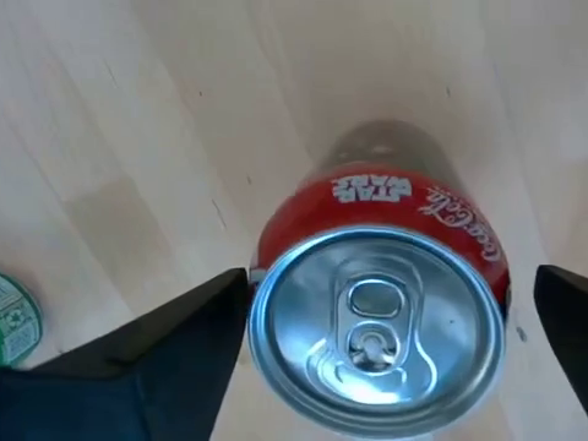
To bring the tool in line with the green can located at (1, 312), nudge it left.
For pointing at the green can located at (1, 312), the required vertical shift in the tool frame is down.
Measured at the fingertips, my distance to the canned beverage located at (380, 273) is 0.018 m.
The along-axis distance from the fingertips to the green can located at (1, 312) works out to 0.089 m.
